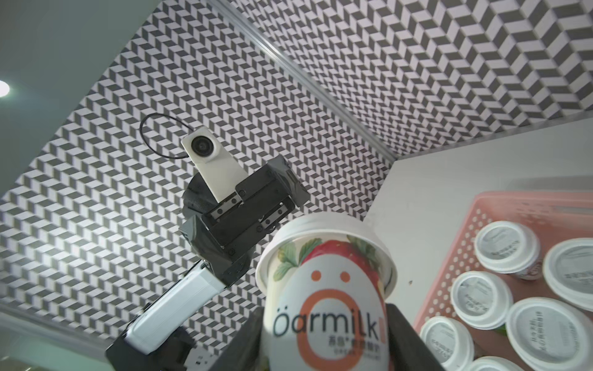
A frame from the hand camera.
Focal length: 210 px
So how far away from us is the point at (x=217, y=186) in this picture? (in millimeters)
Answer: 260mm, roughly.
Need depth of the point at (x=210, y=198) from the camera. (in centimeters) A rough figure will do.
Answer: About 27cm from the camera.
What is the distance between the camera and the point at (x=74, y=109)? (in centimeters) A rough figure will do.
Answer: The camera is 59cm from the point at (x=74, y=109).
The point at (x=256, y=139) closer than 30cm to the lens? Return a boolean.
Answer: false
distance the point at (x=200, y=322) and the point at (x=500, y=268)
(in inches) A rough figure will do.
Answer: The distance is about 32in.
